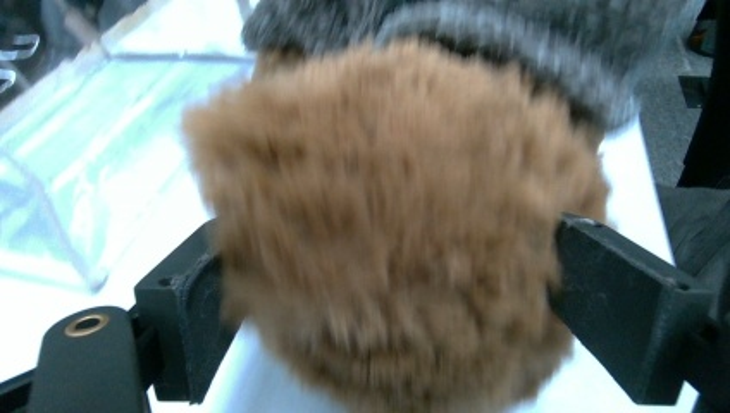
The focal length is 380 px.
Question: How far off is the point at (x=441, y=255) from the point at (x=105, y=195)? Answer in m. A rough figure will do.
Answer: 0.28 meters

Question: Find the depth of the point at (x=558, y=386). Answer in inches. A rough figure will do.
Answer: 6 inches

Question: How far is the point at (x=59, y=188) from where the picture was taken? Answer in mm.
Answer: 278 millimeters

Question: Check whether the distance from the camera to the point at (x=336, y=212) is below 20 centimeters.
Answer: Yes

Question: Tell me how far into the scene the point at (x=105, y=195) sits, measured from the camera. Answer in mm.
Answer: 266 millimeters

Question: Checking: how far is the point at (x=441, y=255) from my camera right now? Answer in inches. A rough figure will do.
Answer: 3 inches

